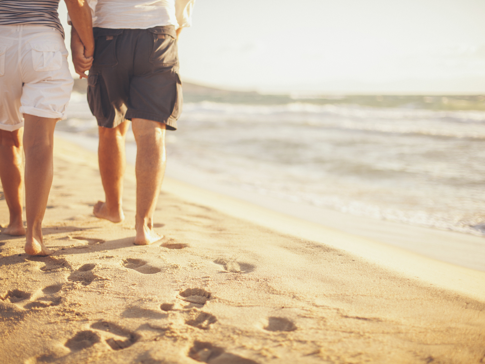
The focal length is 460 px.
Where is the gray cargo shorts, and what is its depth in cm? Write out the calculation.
Location: (135, 77)
Endpoints: (133, 117), (137, 29)
Apparent size = √((137 − 133)² + (117 − 29)²) = 88 px
True size ≈ 41.0 cm
Depth = focal length × true size ÷ apparent size = 460 × 41.0 ÷ 88 = 214.3 cm
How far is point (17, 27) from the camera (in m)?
1.884
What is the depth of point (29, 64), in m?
1.889
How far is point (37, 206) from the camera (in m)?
1.943
